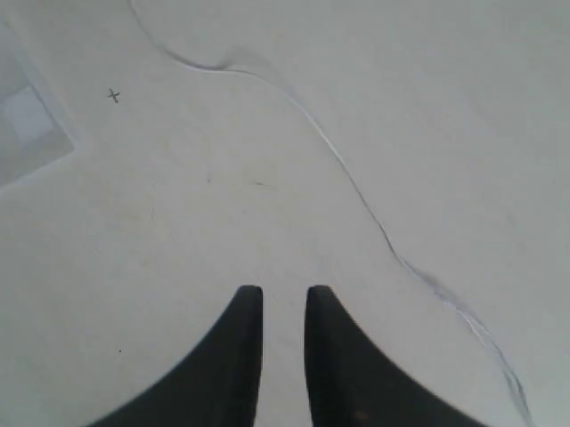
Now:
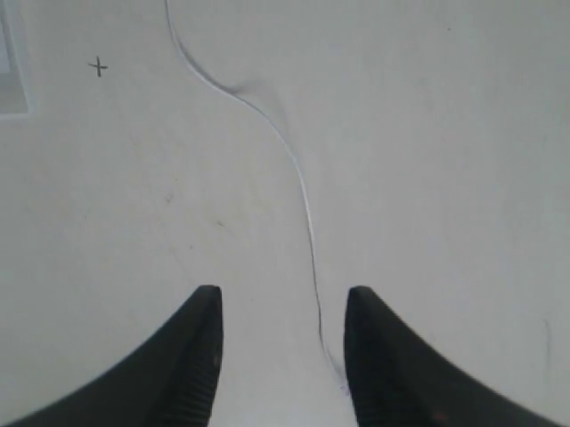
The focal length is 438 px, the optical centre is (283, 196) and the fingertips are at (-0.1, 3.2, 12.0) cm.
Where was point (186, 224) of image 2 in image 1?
[230, 194]
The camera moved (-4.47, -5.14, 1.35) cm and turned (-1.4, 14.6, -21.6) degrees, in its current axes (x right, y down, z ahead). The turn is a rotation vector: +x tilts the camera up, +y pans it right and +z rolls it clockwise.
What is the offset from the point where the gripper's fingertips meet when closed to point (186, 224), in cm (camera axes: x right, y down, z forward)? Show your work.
In image 1: (230, 194)
Lens distortion: small
With the camera's turn undone = (230, 194) rotated by (1.4, -14.6, 21.6) degrees = (120, 141)
Parallax in y = 141 − 224 = -83 px
Pixels from centre = 141 − 196 = -55 px
Depth = (focal length × move down − pixels from centre × move ahead) ÷ parallax = (438 × (-5.14) − (-55) × 1.35) ÷ (-83) = (-2251.32 − (-74.25)) ÷ (-83) = -2177.07 ÷ (-83) = 26.2 cm
Right of the camera = (x − centre x) × depth ÷ focal length = (186 − 283) × 26.2 ÷ 438 = -5.8 cm
Down from the camera = (y − centre y) × depth ÷ focal length = (224 − 196) × 26.2 ÷ 438 = 1.7 cm
Offset = (right, down, depth) − fingertips = (-5.8, 1.7, 26.2) − (-0.1, 3.2, 12.0) = (-5.7, -1.5, 14.2) cm
Between the fingers? no
